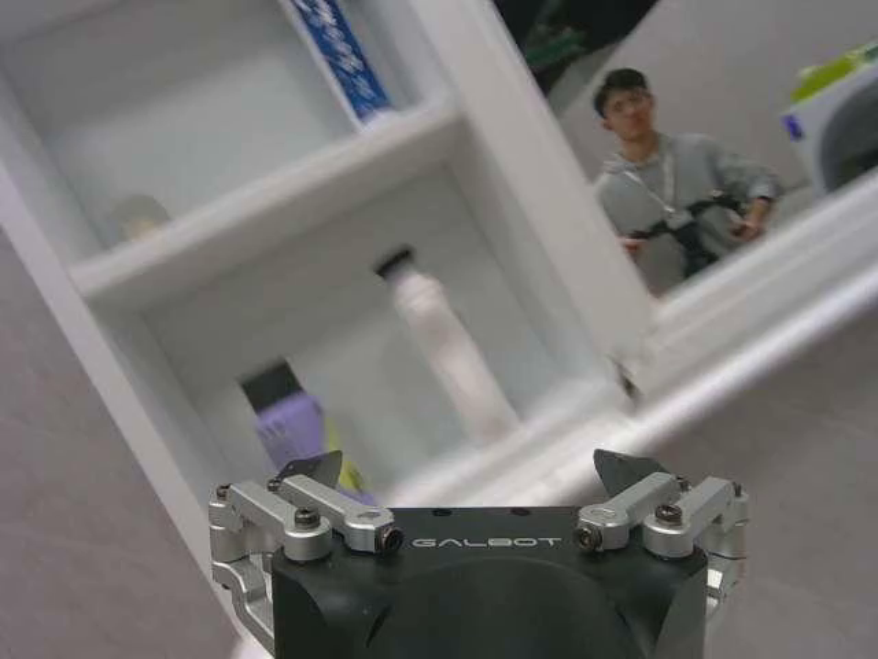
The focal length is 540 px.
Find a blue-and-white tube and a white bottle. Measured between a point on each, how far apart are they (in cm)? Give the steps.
Blue-and-white tube: at (366, 106), depth ~ 39.3 cm
White bottle: at (443, 339), depth ~ 36.6 cm
Difference across the image ~ 17.9 cm
Depth difference = 39.3 - 36.6 = 2.7 cm
Total distance = sqrt(difference across the image**2 + depth difference**2) = sqrt(17.9**2 + 2.7**2) = 18.1 cm
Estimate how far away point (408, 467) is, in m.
0.427
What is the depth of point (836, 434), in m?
0.502
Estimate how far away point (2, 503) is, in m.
0.414
